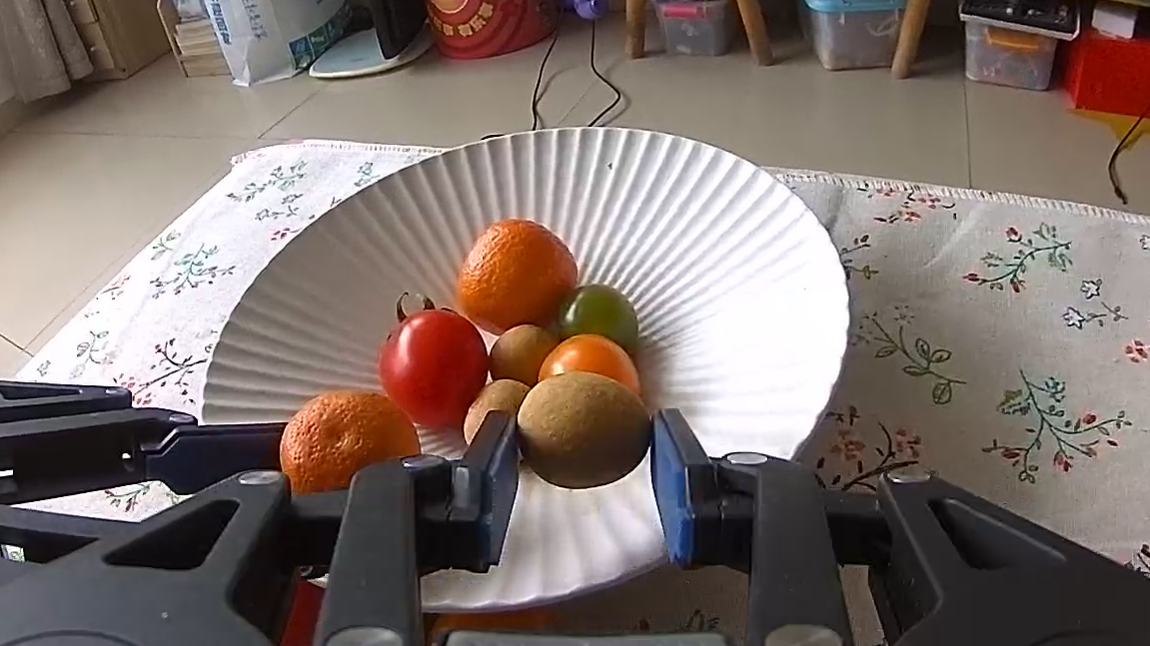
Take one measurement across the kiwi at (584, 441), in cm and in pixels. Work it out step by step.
Physical size ≈ 2.1 cm
Endpoints: (584, 372), (584, 487)
Apparent size = 487 - 372 = 115 px
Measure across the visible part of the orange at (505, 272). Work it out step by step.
Physical size ≈ 3.5 cm
Endpoints: (471, 250), (560, 307)
Apparent size = sqrt((560 - 471)^2 + (307 - 250)^2) = 106 px
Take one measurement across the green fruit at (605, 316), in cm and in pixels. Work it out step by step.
Physical size ≈ 2.4 cm
Endpoints: (562, 307), (638, 323)
Apparent size = sqrt((638 - 562)^2 + (323 - 307)^2) = 78 px
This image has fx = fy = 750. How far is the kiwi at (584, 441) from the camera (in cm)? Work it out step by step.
Distance from the camera = focal length * physical size / apparent size = 750 * 2.1 / 115 = 13.7 cm
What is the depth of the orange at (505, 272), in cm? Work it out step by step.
Distance from the camera = focal length * physical size / apparent size = 750 * 3.5 / 106 = 24.8 cm
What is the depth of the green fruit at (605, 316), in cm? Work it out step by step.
Distance from the camera = focal length * physical size / apparent size = 750 * 2.4 / 78 = 23.1 cm
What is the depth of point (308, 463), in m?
0.165
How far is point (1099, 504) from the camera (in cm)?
17.2
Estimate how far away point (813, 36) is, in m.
1.091
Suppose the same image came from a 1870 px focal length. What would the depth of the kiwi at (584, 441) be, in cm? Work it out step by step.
Distance from the camera = focal length * physical size / apparent size = 1870 * 2.1 / 115 = 34.1 cm
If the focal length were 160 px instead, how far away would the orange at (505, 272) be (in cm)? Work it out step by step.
Distance from the camera = focal length * physical size / apparent size = 160 * 3.5 / 106 = 5.3 cm
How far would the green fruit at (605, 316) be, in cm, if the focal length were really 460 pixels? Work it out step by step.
Distance from the camera = focal length * physical size / apparent size = 460 * 2.4 / 78 = 14.2 cm
